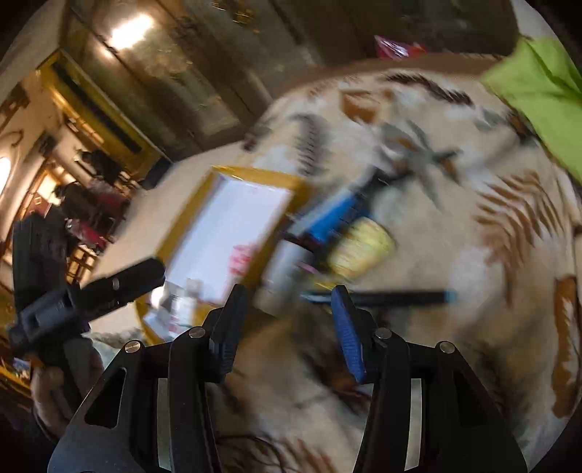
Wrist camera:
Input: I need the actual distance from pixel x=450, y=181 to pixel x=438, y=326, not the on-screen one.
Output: 6.6 inches.
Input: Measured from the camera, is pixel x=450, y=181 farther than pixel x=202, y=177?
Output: No.
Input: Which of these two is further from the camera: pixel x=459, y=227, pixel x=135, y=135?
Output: Pixel x=135, y=135.
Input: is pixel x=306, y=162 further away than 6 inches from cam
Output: Yes.
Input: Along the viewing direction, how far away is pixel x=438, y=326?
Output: 6.1 inches.
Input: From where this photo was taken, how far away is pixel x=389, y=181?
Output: 9.6 inches.
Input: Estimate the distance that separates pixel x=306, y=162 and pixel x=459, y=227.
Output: 9.9 inches.
